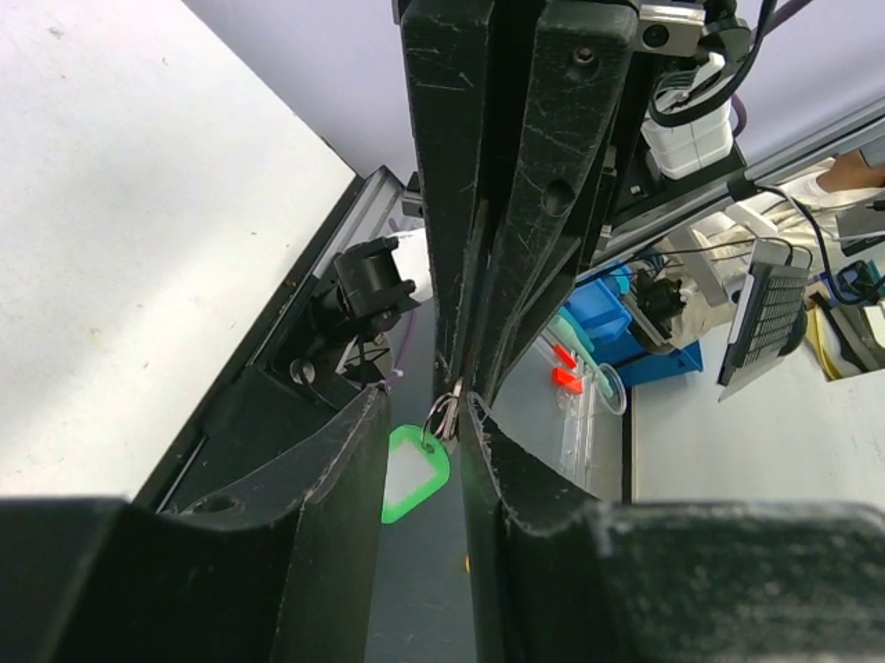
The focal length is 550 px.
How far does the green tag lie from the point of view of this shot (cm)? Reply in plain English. 16.2 centimeters or so.
